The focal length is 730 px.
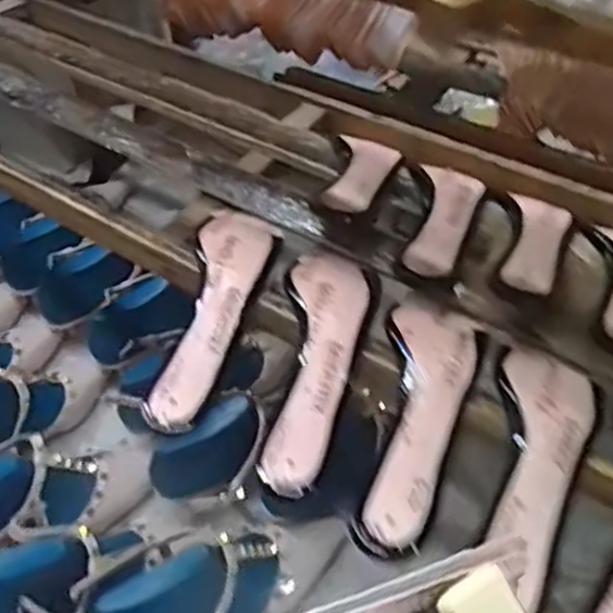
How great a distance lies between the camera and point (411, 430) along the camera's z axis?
0.50 metres

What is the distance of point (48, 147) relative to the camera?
1044 millimetres

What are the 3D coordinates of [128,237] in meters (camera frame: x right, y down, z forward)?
(-0.147, -0.058, 0.605)

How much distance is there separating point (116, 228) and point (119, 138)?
0.12 metres

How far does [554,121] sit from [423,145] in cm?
12.5

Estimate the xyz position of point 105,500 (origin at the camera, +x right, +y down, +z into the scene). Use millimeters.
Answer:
(-202, 195, 766)

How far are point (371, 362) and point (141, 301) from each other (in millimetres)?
392

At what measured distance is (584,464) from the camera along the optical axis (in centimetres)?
46.9

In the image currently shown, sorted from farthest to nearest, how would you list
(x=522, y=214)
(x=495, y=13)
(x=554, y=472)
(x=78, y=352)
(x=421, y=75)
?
(x=78, y=352) → (x=421, y=75) → (x=522, y=214) → (x=554, y=472) → (x=495, y=13)

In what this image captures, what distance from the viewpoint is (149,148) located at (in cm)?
68.5

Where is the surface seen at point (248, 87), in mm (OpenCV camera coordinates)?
(-63, -236, 771)

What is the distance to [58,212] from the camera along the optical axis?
64.8 centimetres

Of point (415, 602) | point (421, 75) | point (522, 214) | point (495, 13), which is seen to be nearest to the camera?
point (415, 602)

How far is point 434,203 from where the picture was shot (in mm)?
607

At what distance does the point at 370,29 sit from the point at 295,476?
0.50 metres

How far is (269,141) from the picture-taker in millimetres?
699

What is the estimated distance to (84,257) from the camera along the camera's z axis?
33.84 inches

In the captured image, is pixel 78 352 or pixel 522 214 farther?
pixel 78 352

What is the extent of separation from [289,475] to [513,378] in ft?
0.55

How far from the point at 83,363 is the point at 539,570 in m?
0.62

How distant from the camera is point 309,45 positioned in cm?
78.0

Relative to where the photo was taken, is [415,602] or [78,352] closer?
[415,602]

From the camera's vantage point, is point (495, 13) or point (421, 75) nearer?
point (495, 13)
